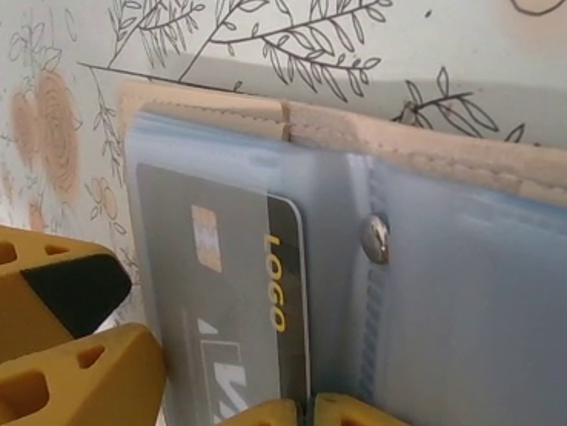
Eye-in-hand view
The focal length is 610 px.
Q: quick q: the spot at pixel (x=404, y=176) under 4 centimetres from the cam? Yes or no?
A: no
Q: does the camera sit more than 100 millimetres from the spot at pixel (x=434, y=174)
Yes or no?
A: no
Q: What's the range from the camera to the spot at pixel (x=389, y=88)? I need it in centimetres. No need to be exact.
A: Close to 8 centimetres.
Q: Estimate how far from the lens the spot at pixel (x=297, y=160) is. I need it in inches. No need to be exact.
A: Roughly 3 inches.
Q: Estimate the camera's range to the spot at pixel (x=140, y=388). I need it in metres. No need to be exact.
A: Depth: 0.13 metres.
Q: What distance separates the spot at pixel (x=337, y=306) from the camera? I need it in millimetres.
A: 89 millimetres or so.
